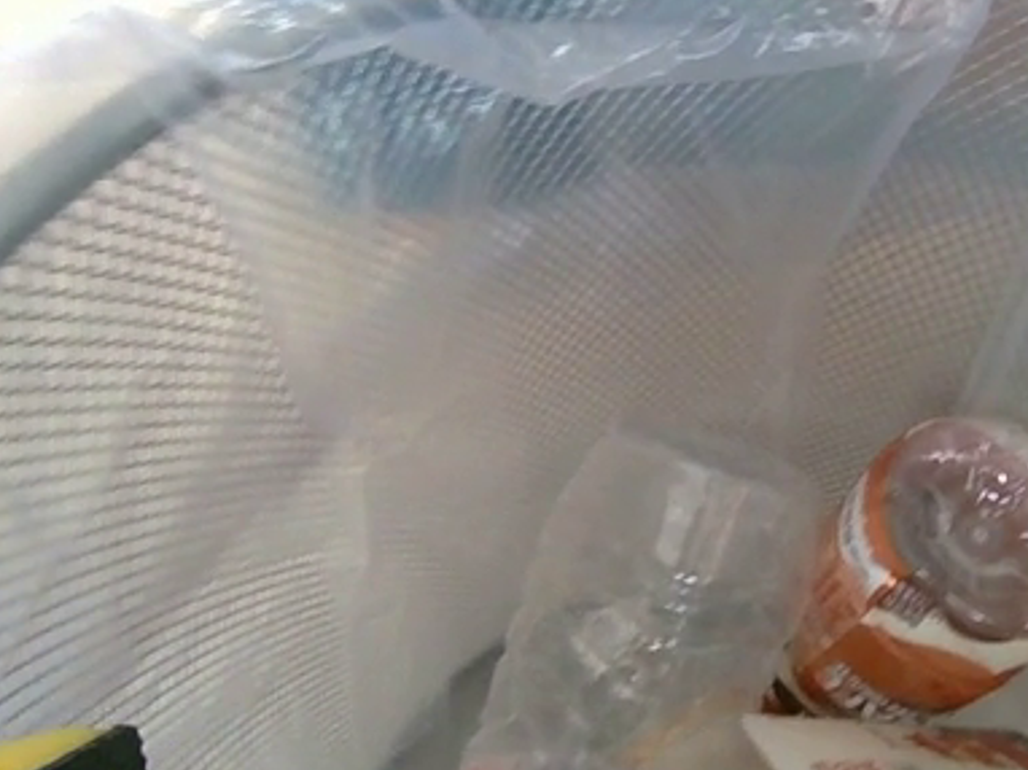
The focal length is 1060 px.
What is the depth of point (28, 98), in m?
0.131
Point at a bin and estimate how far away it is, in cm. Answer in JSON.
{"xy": [203, 432], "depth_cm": 17.5}
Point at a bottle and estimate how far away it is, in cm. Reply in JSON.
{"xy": [962, 566], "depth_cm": 23.5}
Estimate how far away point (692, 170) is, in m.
0.205
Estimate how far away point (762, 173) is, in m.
0.208
